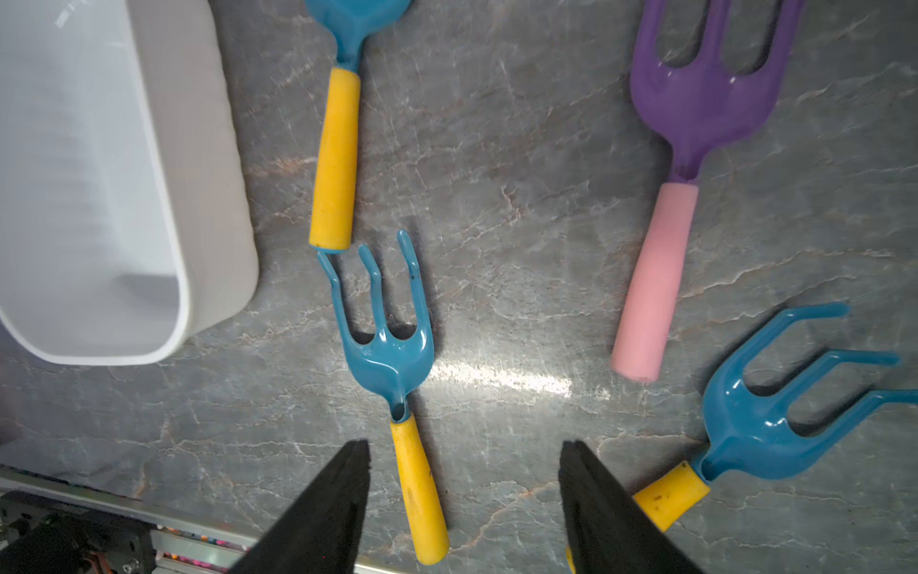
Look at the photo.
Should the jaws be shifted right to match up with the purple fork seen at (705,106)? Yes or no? Yes.
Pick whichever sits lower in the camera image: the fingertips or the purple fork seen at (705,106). The fingertips.
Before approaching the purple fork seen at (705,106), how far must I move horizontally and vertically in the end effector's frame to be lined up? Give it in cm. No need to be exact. Right: 12 centimetres / up: 9 centimetres.
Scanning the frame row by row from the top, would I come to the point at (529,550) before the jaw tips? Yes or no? No.
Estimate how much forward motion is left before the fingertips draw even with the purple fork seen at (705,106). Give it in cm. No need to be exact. 12 centimetres.
